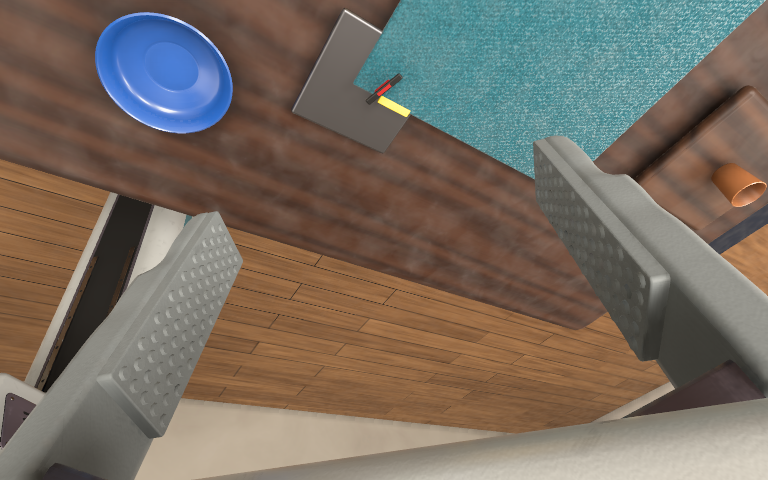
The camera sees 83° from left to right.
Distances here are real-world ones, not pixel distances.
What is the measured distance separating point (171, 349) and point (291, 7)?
0.44 metres

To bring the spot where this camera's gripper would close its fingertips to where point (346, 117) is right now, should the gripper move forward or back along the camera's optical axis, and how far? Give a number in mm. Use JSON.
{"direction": "forward", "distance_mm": 393}

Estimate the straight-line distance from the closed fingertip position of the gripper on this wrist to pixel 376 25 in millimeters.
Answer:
403

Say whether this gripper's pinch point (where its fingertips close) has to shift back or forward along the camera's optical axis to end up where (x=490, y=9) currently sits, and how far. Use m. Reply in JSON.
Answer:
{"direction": "forward", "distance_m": 0.324}

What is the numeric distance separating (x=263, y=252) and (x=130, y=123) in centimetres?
131.8

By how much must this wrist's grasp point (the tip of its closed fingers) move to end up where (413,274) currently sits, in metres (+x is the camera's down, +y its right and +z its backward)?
(0.076, 0.057, -0.659)

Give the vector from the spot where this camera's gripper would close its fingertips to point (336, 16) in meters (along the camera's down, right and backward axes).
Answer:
(-0.230, -0.049, -0.321)

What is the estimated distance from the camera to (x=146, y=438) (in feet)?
0.32

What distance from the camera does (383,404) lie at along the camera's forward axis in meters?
3.06

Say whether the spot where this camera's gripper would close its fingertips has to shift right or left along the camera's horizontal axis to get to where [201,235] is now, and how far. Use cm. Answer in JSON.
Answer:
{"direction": "left", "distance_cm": 5.4}

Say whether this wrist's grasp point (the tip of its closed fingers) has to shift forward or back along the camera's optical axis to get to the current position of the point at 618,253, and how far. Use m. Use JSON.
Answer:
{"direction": "back", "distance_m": 0.061}

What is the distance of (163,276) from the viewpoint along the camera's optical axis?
11.6 centimetres

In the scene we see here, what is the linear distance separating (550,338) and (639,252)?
2.90 metres

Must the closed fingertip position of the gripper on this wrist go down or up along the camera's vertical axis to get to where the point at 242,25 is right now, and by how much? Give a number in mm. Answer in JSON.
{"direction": "up", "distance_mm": 216}

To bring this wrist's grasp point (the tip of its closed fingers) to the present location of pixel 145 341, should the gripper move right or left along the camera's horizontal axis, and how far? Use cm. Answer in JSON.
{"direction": "left", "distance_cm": 5.2}

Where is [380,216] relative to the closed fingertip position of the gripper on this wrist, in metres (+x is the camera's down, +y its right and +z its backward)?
(-0.026, -0.003, -0.541)

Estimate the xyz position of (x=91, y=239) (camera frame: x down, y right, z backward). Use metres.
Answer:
(-0.001, -0.621, -0.919)

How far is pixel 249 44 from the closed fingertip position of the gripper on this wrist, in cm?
41.2

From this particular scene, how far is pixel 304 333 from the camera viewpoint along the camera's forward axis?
2.28 meters

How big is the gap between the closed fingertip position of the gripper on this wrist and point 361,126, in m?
0.43
